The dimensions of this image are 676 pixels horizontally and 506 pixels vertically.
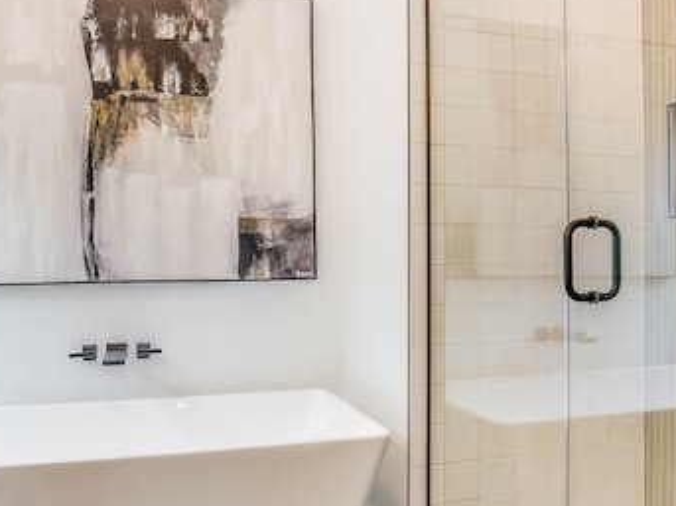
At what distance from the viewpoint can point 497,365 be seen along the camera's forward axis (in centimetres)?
208

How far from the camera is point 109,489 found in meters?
1.61

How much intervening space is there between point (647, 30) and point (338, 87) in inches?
48.0

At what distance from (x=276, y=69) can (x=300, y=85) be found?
0.12 m

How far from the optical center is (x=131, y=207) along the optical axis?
2.46 meters

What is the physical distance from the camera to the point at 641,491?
201 centimetres

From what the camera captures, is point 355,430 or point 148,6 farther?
point 148,6

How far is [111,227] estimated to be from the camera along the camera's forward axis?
2439 mm

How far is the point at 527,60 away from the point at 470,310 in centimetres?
83

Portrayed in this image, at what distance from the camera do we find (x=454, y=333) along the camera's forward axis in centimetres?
216

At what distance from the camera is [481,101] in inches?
84.4

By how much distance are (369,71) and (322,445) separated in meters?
1.50

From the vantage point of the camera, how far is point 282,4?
268cm

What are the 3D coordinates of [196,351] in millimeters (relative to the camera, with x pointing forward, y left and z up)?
(2580, 597, -416)

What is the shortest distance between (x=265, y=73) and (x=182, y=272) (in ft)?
2.97

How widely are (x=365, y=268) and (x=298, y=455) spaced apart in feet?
3.21

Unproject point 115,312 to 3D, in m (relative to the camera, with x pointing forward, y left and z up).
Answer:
(2.49, 0.90, -0.24)

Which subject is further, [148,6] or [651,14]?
[148,6]

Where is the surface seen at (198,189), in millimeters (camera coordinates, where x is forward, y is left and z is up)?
(2541, 574, 254)

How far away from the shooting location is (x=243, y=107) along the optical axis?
8.57ft

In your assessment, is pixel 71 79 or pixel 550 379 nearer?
pixel 550 379
